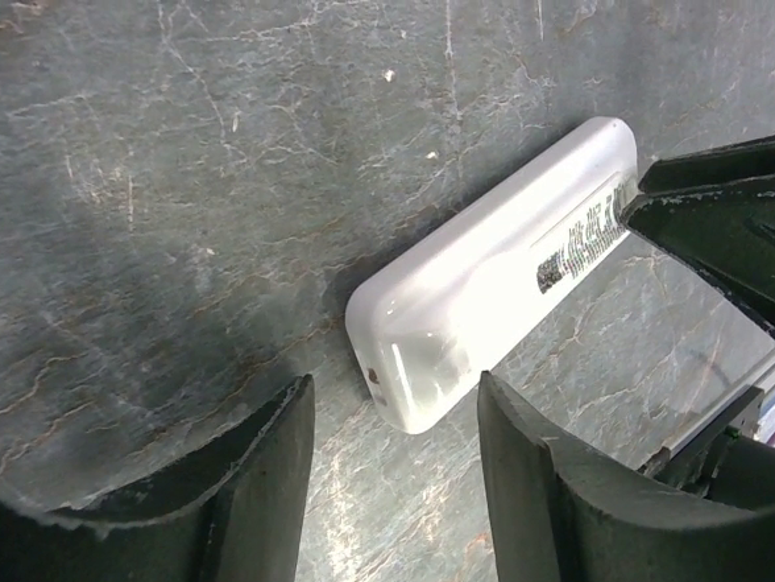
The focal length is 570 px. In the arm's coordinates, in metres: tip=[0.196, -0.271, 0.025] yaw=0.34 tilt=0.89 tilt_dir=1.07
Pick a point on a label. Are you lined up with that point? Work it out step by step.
Label: pixel (589, 234)
Where the gripper would land if lowered straight down: (385, 387)
Error right in the picture ≈ 0.079 m
Error up in the picture ≈ 0.032 m
Picture right, in the arm's axes = (cos(yaw), sin(yaw)) = (cos(0.34), sin(0.34)) = (0.943, 0.333)
Picture up, in the arm's axes = (-sin(yaw), cos(yaw)) = (-0.333, 0.943)
Move = error right × picture right + error up × picture up = 0.079 × (0.943, 0.333) + 0.032 × (-0.333, 0.943) = (0.064, 0.056) m
New position = tip + move = (0.196, -0.271) + (0.064, 0.056) = (0.260, -0.215) m
Length of the move = √(0.064² + 0.056²) = 0.085 m
Lined up (within 0.02 m)? 0.085 ≥ 0.02, so no
